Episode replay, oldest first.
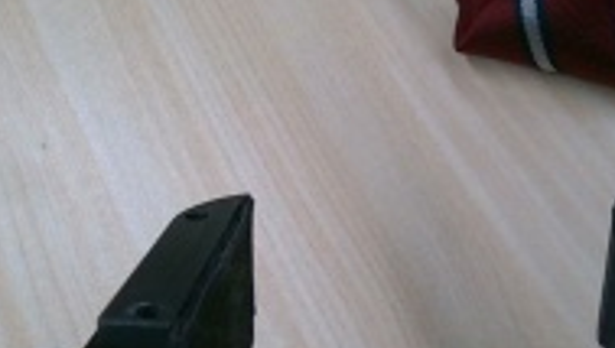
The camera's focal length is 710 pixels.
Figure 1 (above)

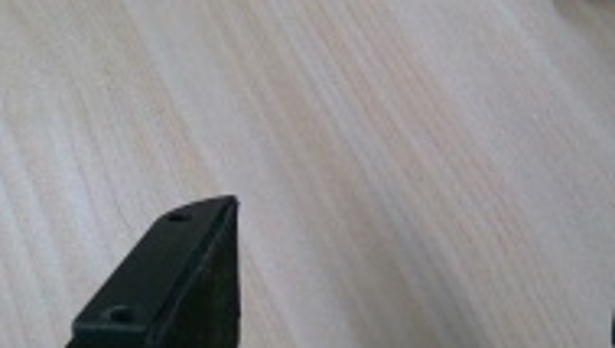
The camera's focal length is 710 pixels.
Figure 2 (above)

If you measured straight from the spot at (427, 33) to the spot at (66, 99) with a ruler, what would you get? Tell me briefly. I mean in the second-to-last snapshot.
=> roughly 0.100 metres
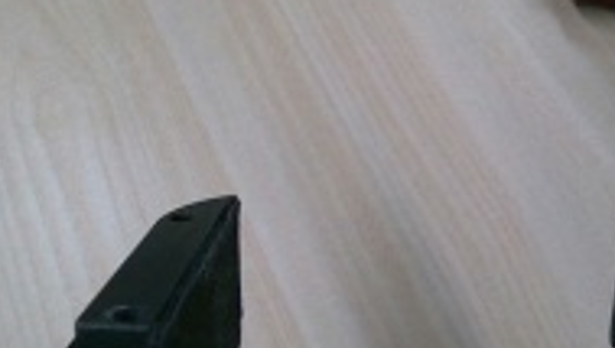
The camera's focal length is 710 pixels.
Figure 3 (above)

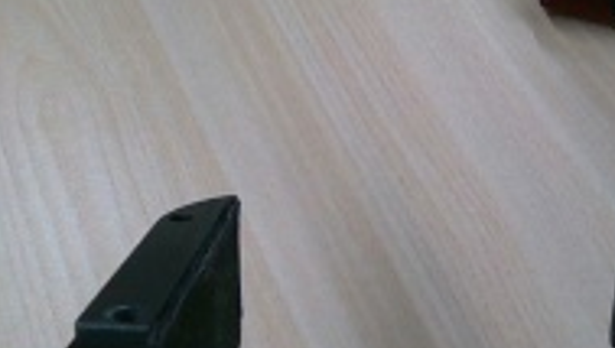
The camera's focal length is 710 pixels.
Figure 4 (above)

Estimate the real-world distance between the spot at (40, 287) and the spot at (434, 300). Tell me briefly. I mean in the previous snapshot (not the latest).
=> Roughly 0.095 metres in a straight line.
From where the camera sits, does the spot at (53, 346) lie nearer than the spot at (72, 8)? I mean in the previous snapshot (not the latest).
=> Yes.
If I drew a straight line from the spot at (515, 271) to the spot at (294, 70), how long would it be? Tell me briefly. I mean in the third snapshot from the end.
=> Estimated: 0.071 metres.
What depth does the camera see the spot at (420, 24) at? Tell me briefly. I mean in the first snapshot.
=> Maybe 0.186 metres.
